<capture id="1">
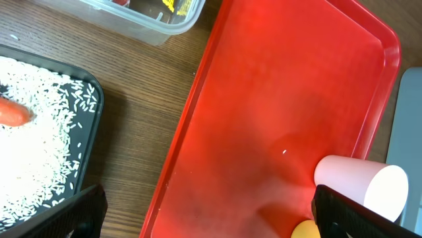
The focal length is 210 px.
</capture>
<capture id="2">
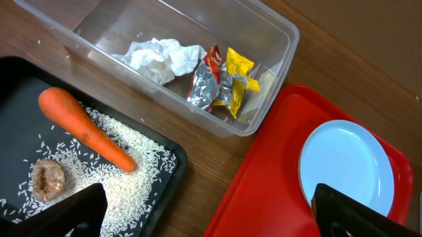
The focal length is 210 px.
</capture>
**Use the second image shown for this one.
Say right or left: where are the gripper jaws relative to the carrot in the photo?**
right

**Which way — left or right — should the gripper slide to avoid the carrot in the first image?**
right

